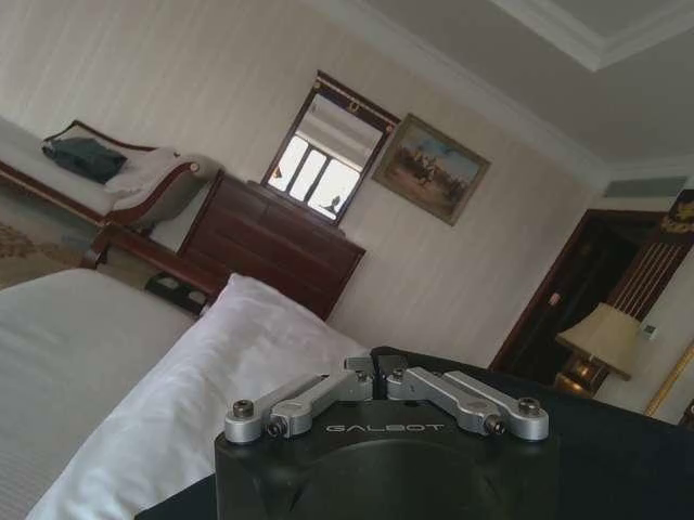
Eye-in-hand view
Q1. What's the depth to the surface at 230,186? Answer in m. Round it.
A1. 2.94m

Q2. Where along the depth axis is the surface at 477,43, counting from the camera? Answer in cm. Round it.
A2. 292cm

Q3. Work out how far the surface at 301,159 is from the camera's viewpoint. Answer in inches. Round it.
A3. 133in

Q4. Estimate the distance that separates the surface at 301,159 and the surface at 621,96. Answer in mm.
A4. 2207mm

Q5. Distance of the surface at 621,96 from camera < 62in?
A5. No

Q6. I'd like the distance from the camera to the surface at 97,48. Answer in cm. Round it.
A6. 316cm

